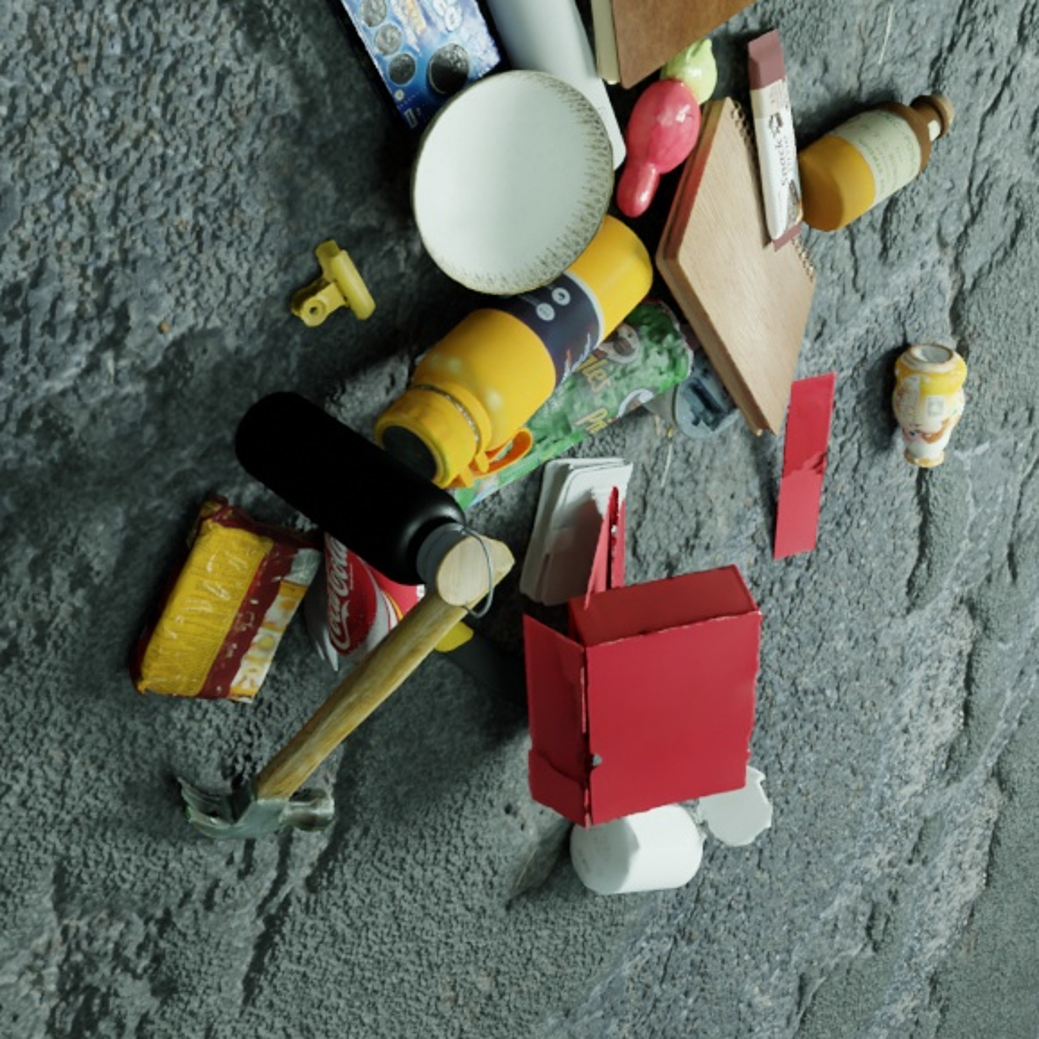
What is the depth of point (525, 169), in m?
1.023
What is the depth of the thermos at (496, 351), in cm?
108.3
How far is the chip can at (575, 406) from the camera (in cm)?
116.4
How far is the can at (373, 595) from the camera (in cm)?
108.4
